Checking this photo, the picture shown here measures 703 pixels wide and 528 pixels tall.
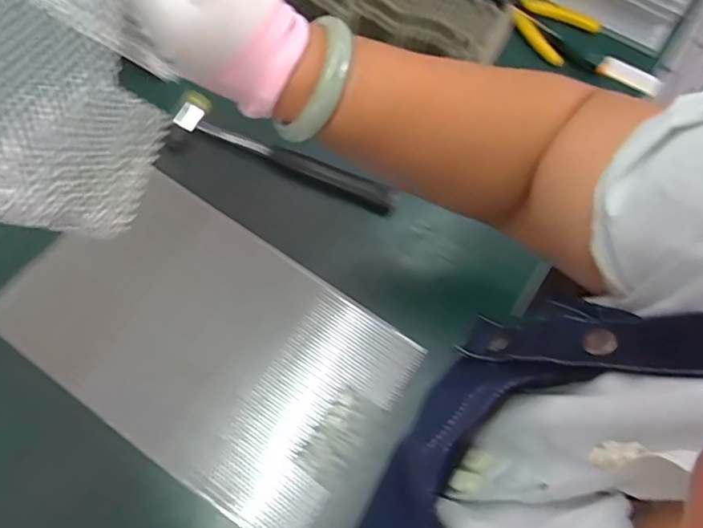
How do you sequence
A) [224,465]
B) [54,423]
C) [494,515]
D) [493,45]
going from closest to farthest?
[494,515] < [224,465] < [54,423] < [493,45]

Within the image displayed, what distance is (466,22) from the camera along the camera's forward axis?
0.566 meters

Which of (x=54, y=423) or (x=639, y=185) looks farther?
(x=54, y=423)

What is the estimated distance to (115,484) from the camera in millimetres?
497

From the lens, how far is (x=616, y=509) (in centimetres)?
20.1

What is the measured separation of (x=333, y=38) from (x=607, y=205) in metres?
0.170

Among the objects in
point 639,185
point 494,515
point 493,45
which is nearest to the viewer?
point 494,515

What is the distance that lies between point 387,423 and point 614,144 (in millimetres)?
273

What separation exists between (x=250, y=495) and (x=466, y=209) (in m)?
0.274

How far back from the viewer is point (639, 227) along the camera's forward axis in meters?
0.264

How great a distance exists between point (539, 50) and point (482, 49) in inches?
3.98

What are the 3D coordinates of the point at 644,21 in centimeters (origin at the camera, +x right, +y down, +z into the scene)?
(31.2, -25.9, 59.7)

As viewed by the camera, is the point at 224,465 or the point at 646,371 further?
the point at 224,465

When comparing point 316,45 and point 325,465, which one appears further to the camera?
point 325,465

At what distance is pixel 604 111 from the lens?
0.333 m

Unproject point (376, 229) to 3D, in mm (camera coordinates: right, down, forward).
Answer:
(24, -34, 551)

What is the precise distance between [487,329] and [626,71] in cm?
41.9

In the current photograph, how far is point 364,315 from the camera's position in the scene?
48.8cm

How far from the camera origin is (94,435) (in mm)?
509

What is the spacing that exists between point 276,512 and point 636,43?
0.604 metres

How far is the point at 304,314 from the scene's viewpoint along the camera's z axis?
1.622 ft

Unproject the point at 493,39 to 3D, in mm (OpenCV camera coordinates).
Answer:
(142, -225, 561)

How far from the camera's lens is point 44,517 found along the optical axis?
450 mm
